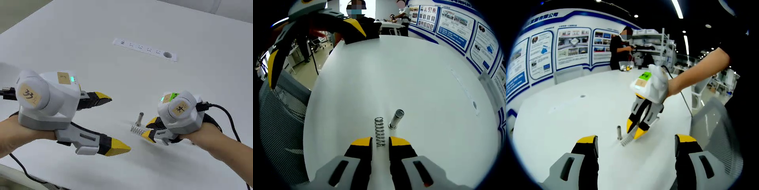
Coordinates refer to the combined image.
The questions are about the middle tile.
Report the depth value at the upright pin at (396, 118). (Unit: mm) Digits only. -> 104
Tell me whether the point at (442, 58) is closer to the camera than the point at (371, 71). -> Nope
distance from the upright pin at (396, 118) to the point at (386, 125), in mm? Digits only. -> 53
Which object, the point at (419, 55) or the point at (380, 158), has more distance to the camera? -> point at (419, 55)
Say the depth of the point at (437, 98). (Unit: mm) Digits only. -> 190
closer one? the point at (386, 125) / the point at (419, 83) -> point at (386, 125)
